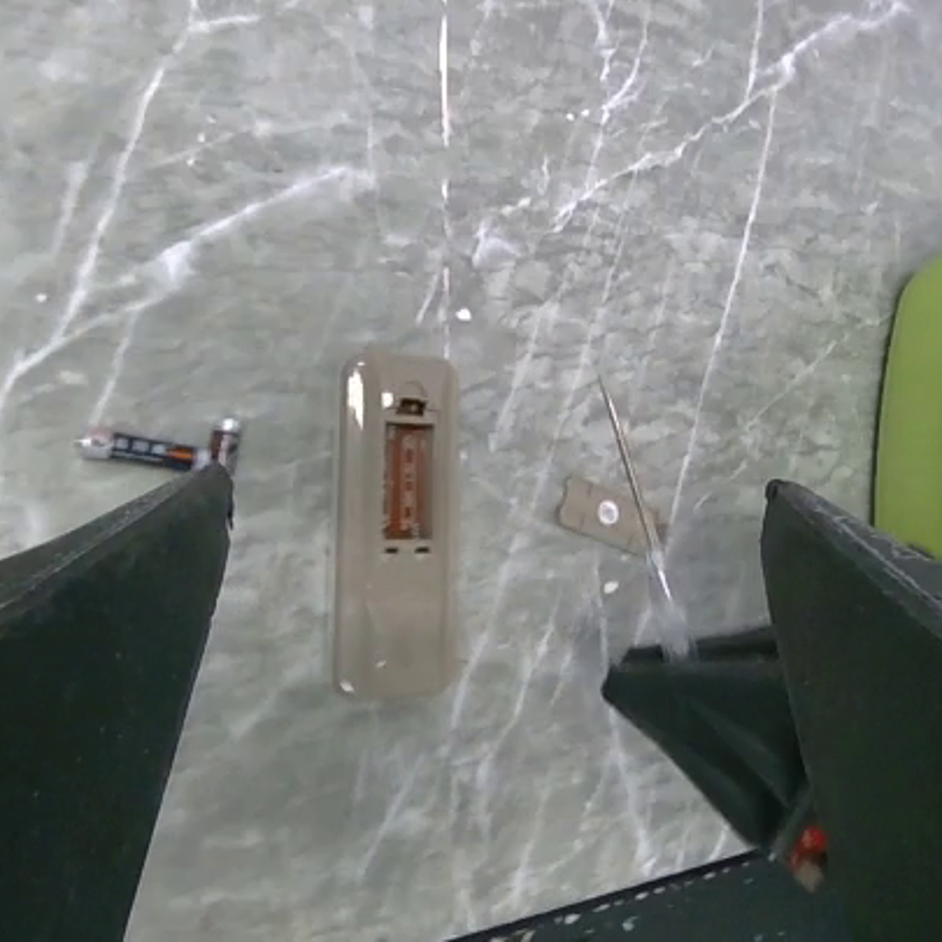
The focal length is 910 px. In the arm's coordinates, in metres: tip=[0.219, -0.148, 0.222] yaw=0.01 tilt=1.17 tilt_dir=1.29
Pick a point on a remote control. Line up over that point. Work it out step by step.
Remote control: at (391, 617)
Going straight down, the gripper lands at: (178, 535)
Offset right in the image ≈ 0.075 m
Offset up in the image ≈ -0.028 m
Image right, in the arm's axes = (cos(yaw), sin(yaw)) = (cos(0.01), sin(0.01)) = (1.000, 0.010)
Image up, in the arm's axes = (-sin(yaw), cos(yaw)) = (-0.010, 1.000)
Move = offset right × image right + offset up × image up = 0.075 × (1.000, 0.010) + (-0.028) × (-0.010, 1.000) = (0.075, -0.027) m
Goal = tip + move = (0.219, -0.148) + (0.075, -0.027) = (0.294, -0.175) m
Distance to move = √(0.075² + (-0.027)²) = 0.080 m
Lined up to begin with (within 0.02 m)? 0.080 ≥ 0.02, so no
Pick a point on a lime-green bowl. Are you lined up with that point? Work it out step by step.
Lime-green bowl: at (915, 384)
Going straight down, the gripper lands at: (178, 535)
Offset right in the image ≈ 0.381 m
Offset up in the image ≈ 0.097 m
Image right, in the arm's axes = (cos(yaw), sin(yaw)) = (cos(0.01), sin(0.01)) = (1.000, 0.010)
Image up, in the arm's axes = (-sin(yaw), cos(yaw)) = (-0.010, 1.000)
Move = offset right × image right + offset up × image up = 0.381 × (1.000, 0.010) + 0.097 × (-0.010, 1.000) = (0.380, 0.101) m
Goal = tip + move = (0.219, -0.148) + (0.380, 0.101) = (0.599, -0.047) m
Distance to move = √(0.380² + 0.101²) = 0.393 m
Lined up (within 0.02 m)? 0.393 ≥ 0.02, so no
